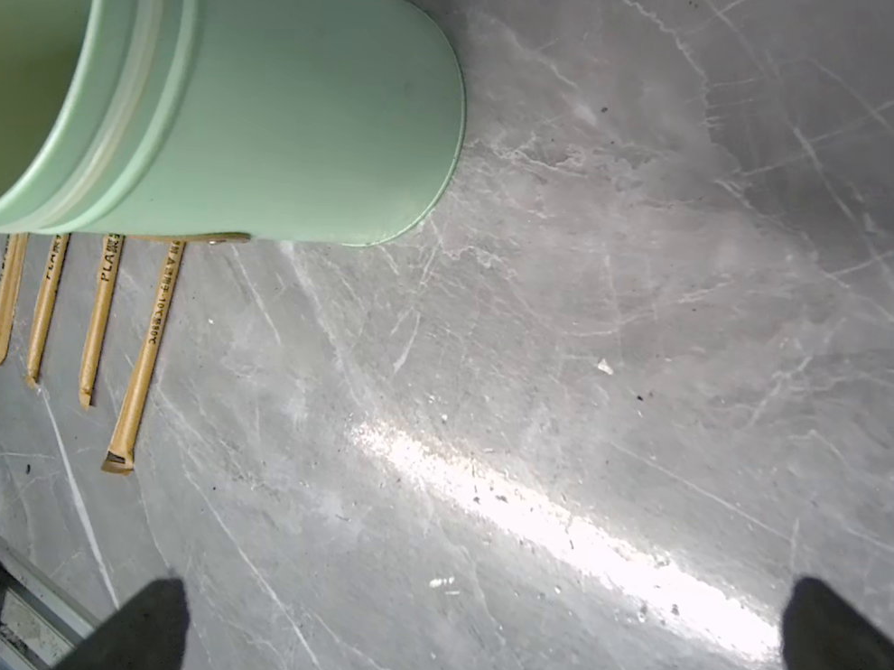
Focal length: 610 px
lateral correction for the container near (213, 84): Left.
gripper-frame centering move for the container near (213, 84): 6 cm left, then 6 cm up.
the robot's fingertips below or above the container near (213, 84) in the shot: Below.
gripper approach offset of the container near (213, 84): 8 cm.
